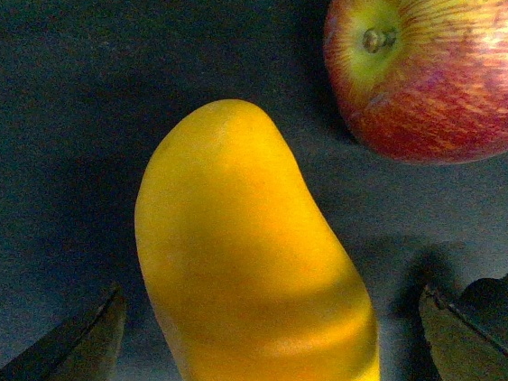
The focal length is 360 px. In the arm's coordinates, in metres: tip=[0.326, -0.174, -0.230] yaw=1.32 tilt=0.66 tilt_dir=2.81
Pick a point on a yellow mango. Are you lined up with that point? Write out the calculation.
Yellow mango: pixel (254, 280)
Where the gripper would land if it went straight down: (264, 292)
Gap right in the picture ~ -0.004 m
Gap up in the picture ~ 0.004 m
Picture right, in the arm's axes = (cos(yaw), sin(yaw)) = (cos(1.32), sin(1.32)) = (0.248, 0.969)
Picture up, in the arm's axes = (-sin(yaw), cos(yaw)) = (-0.969, 0.248)
Move = gap right * picture right + gap up * picture up = -0.004 * (0.248, 0.969) + 0.004 * (-0.969, 0.248) = (-0.005, -0.003) m
Target = tip + move = (0.326, -0.174) + (-0.005, -0.003) = (0.321, -0.177) m
Distance to move = sqrt((-0.005)**2 + (-0.003)**2) = 0.006 m
Lined up (within 0.02 m)? 0.006 < 0.02, so yes
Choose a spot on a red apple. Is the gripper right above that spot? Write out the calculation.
Red apple: pixel (434, 72)
Where the gripper would land if it went straight down: (264, 292)
Gap right in the picture ~ 0.037 m
Gap up in the picture ~ 0.053 m
Picture right, in the arm's axes = (cos(yaw), sin(yaw)) = (cos(1.32), sin(1.32)) = (0.248, 0.969)
Picture up, in the arm's axes = (-sin(yaw), cos(yaw)) = (-0.969, 0.248)
Move = gap right * picture right + gap up * picture up = 0.037 * (0.248, 0.969) + 0.053 * (-0.969, 0.248) = (-0.042, 0.049) m
Target = tip + move = (0.326, -0.174) + (-0.042, 0.049) = (0.284, -0.125) m
Distance to move = sqrt((-0.042)**2 + 0.049**2) = 0.065 m
Lined up (within 0.02 m)? 0.065 >= 0.02, so no
